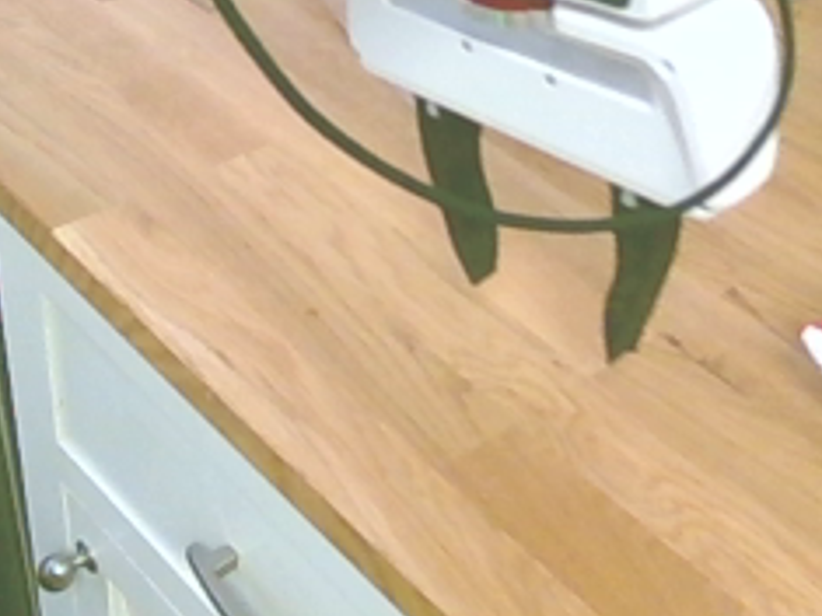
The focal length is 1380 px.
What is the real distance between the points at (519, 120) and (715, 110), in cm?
9.8
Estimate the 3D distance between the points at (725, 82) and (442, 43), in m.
0.134
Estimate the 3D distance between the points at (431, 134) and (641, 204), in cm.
11.8
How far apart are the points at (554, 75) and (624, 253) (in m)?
0.078
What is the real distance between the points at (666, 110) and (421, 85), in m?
0.134
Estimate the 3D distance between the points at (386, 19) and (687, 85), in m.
0.162
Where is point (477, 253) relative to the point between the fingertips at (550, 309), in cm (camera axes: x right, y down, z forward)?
-3.2, -2.5, 1.5
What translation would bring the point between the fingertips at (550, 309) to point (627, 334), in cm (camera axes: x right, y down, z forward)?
2.8, 0.8, -4.3
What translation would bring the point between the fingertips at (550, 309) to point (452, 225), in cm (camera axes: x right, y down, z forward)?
-4.3, -3.7, 0.8
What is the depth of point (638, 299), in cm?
55.7
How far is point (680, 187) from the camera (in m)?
0.488
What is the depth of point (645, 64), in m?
0.478
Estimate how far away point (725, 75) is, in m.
0.462
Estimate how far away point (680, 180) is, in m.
0.486
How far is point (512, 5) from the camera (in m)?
0.497
